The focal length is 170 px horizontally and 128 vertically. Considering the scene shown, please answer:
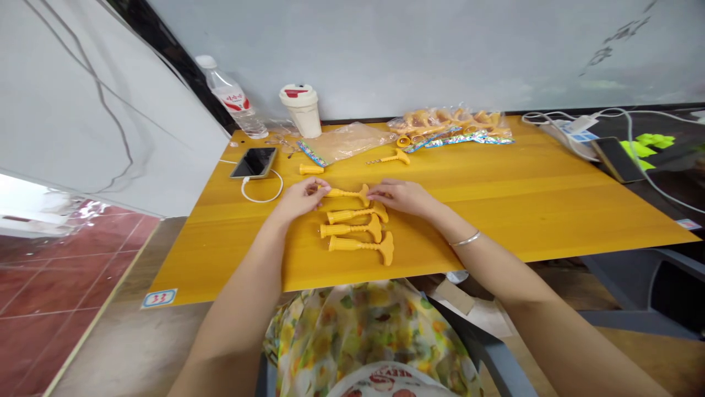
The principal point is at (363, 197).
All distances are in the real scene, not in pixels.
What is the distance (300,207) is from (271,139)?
1.224 ft

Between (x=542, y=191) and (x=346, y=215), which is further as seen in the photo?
(x=542, y=191)

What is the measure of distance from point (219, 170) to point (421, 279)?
1.08m

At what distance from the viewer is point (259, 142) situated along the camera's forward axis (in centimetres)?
51.2

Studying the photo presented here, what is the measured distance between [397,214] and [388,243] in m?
0.08

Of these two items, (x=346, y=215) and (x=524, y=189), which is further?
(x=524, y=189)

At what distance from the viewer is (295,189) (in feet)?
1.02

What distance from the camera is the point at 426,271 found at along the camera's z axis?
0.30m

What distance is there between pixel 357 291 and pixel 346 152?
1.440 feet

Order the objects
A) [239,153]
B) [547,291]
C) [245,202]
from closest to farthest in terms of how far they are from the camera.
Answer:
[547,291]
[245,202]
[239,153]

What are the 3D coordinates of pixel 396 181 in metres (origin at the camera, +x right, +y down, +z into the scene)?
(0.061, -0.038, 0.318)

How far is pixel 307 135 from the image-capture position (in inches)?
20.31

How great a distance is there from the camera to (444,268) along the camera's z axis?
30.2 centimetres

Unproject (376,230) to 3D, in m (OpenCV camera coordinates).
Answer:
(0.026, 0.084, 0.329)

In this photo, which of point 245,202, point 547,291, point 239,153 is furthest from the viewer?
point 239,153

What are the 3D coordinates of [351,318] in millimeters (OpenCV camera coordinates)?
(-23, 342, 373)

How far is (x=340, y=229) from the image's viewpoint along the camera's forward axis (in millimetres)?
319

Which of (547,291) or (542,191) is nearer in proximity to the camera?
(547,291)

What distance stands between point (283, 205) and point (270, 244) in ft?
0.27

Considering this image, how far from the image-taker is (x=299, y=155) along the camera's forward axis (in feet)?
1.56

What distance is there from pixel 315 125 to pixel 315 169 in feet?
0.64

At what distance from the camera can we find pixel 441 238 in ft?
1.08

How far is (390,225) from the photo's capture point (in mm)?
340
